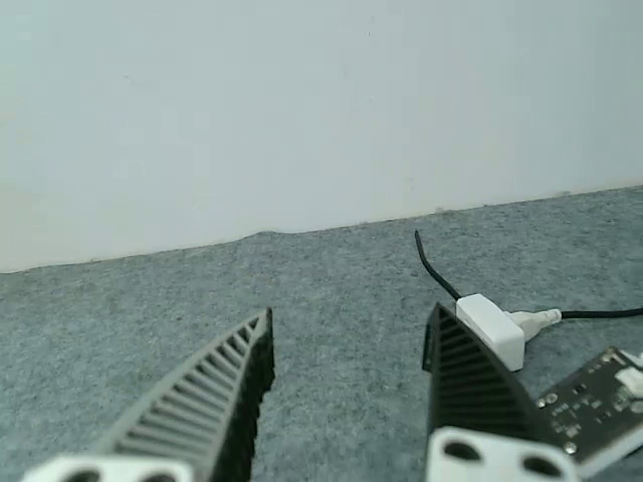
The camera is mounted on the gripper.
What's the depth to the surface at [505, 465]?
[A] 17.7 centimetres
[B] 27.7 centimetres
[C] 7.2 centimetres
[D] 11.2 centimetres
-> C
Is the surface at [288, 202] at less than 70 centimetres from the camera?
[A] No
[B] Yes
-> B
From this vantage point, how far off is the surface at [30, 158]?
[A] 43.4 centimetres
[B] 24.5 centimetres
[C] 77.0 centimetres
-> A
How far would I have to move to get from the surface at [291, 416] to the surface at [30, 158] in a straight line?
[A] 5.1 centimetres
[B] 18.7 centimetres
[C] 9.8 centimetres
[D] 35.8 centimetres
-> D
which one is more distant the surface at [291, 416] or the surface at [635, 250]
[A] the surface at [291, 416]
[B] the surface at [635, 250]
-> B
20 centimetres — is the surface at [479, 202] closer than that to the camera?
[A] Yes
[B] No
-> B
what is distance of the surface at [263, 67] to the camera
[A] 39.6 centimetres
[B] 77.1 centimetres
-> A
